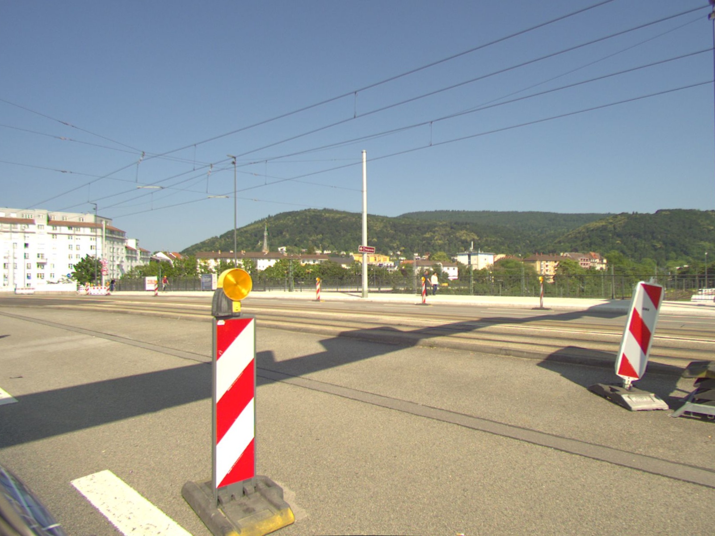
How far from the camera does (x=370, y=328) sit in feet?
33.7

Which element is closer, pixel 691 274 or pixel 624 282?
pixel 691 274

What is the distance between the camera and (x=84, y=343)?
10036 millimetres

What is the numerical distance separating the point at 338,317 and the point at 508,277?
59.0 ft

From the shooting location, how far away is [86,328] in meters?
13.0

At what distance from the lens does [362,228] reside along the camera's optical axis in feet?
98.6

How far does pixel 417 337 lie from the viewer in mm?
8652

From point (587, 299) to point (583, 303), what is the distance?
2.82m

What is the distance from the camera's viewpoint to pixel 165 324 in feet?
42.5

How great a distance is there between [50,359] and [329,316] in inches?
273

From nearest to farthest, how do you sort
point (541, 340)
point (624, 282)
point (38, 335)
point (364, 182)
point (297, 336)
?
point (541, 340)
point (297, 336)
point (38, 335)
point (624, 282)
point (364, 182)

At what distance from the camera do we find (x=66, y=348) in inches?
370

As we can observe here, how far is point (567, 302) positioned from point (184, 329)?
1896 cm

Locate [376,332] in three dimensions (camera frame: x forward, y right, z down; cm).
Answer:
(959, 42, 134)

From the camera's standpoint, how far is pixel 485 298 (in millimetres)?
27959

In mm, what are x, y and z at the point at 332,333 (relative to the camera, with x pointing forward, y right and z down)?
(9586, -527, 1364)

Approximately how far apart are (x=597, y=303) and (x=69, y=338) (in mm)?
21764

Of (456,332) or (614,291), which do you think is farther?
(614,291)

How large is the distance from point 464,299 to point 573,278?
632 cm

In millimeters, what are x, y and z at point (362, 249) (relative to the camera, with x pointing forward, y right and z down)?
(29825, 322, -1193)

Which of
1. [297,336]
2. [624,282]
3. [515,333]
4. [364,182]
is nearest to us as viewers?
[515,333]

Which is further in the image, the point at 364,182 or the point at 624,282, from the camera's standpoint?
the point at 364,182

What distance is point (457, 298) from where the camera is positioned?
29.3m
